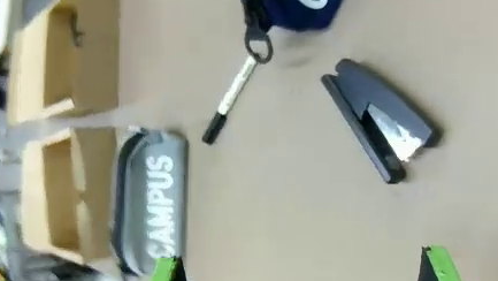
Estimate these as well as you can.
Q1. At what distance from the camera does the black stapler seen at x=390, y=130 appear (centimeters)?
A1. Somewhere near 35.8 centimeters.

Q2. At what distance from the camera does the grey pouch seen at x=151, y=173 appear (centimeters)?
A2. Somewhere near 56.8 centimeters.

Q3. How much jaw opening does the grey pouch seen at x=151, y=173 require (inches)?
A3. The grey pouch seen at x=151, y=173: about 4.0 inches.

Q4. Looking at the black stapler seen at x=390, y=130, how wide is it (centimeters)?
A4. Probably around 5.3 centimeters.

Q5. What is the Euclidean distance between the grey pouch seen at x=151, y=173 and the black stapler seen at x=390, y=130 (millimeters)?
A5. 350 millimeters or so.

